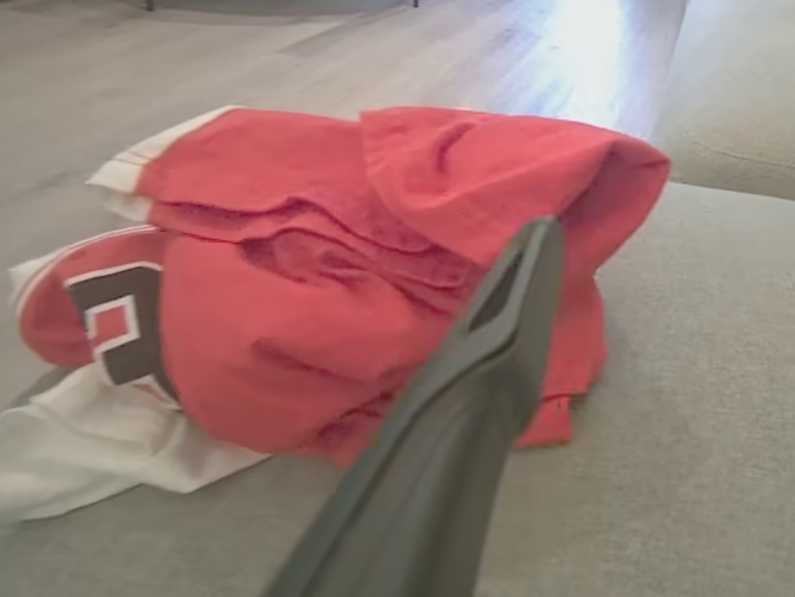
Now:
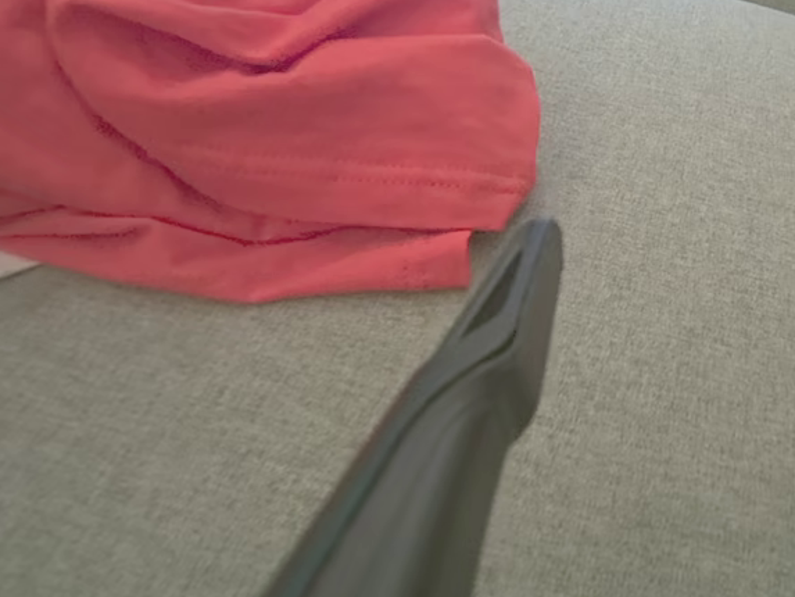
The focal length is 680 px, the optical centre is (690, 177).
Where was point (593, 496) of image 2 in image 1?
[678, 583]
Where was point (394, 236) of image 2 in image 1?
hidden
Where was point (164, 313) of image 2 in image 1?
hidden
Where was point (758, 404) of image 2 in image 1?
[790, 510]
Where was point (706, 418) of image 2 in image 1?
[753, 523]
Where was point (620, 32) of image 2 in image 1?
[654, 236]
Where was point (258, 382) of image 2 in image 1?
hidden
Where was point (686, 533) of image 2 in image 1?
out of view
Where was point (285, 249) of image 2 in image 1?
hidden
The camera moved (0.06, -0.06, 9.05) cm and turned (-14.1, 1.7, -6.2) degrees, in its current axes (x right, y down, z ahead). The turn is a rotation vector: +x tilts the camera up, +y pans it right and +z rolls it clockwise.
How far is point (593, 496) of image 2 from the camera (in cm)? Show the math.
Match in image 1: (678, 583)
Lens distortion: small
With the camera's turn undone = (678, 583) rotated by (14.1, -1.7, 6.2) degrees = (629, 378)
Disparity in y = 378 - 496 = -118 px
Pixels from centre = 378 - 177 = 201 px
Depth = (focal length · move down - pixels from centre · move ahead) / disparity = (680 · (-0.06) - 201 · 9.05) / (-118) = (-40.8 - 1819.05) / (-118) = -1859.85 / (-118) = 15.8 cm
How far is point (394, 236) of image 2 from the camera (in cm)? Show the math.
Match in image 1: hidden, so can't triangulate
Depth by eye ≈ 19.3 cm
